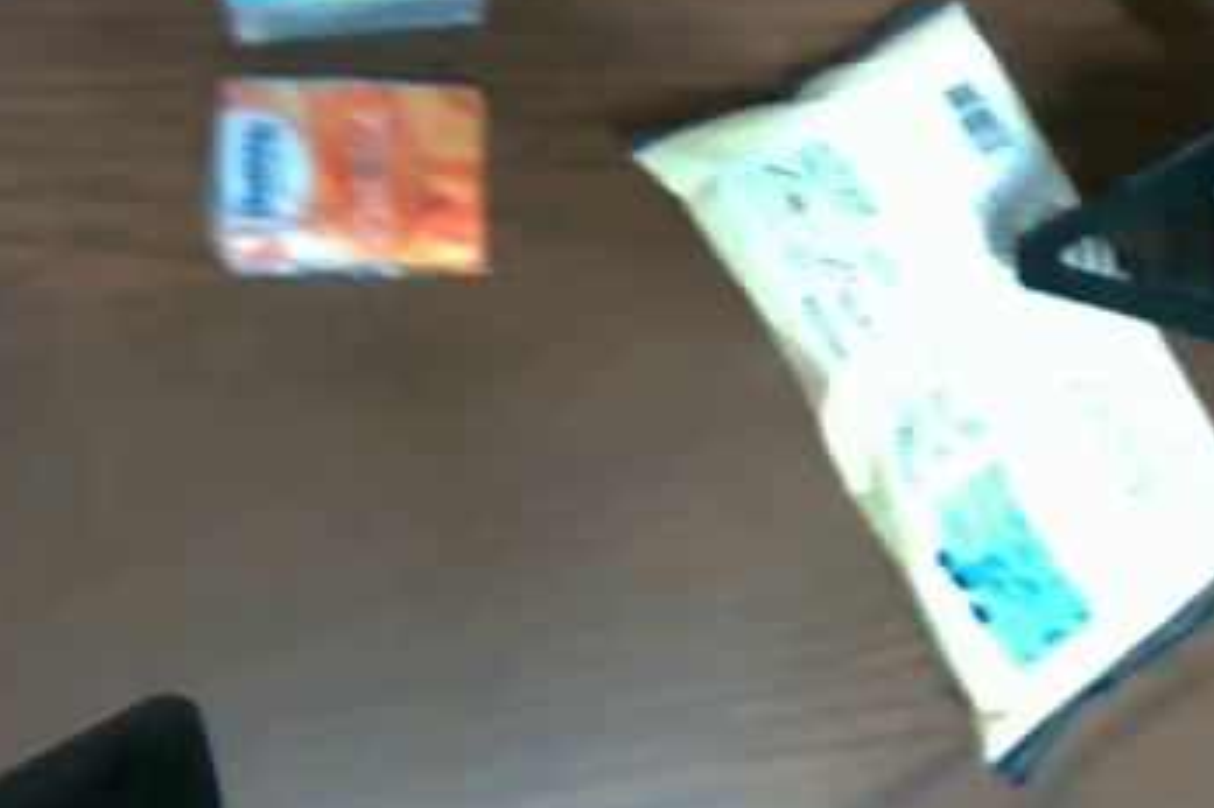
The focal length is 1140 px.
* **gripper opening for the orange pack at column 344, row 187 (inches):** 3
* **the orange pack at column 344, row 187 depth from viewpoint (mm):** 322
